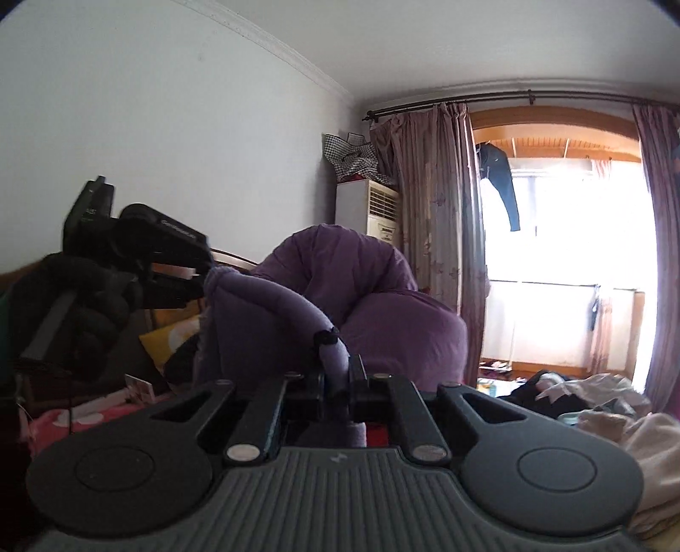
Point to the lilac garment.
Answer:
(255,322)

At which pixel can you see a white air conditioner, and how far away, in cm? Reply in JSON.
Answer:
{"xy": [374, 208], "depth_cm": 214.5}

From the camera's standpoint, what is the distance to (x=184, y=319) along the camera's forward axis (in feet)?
4.226

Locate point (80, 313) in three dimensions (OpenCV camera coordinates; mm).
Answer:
(-190, 19, 182)

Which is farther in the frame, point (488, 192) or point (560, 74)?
point (488, 192)

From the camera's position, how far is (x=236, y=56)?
150.5 cm

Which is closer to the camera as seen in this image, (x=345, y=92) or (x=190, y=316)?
(x=190, y=316)

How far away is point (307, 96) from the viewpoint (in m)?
2.065

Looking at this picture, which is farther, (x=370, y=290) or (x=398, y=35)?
(x=398, y=35)

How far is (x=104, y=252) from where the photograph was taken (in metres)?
0.219

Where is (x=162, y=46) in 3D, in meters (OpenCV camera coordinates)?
(-0.904, -1.275, 1.122)

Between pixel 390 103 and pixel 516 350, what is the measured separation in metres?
2.807

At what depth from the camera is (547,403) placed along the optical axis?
0.895m

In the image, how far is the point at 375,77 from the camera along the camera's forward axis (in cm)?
211.6

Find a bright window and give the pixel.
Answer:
[565,254]

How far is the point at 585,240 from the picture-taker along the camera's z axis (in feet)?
8.204

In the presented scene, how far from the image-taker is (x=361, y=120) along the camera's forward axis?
2640 mm

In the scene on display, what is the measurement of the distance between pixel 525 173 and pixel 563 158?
513 millimetres

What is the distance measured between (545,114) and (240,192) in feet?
7.393

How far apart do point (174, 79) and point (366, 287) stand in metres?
1.478
